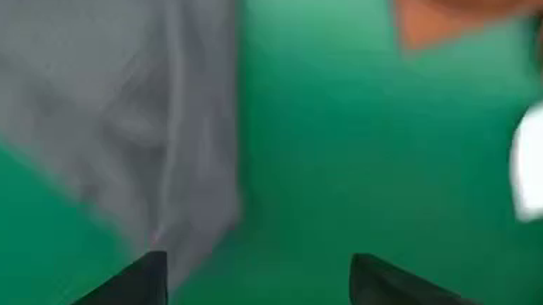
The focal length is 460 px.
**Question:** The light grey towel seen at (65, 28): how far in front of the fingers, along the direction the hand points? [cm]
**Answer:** 11.9 centimeters

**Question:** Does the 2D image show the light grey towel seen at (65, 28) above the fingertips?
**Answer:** yes

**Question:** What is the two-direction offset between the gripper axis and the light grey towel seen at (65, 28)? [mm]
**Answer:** left: 78 millimeters and up: 53 millimeters

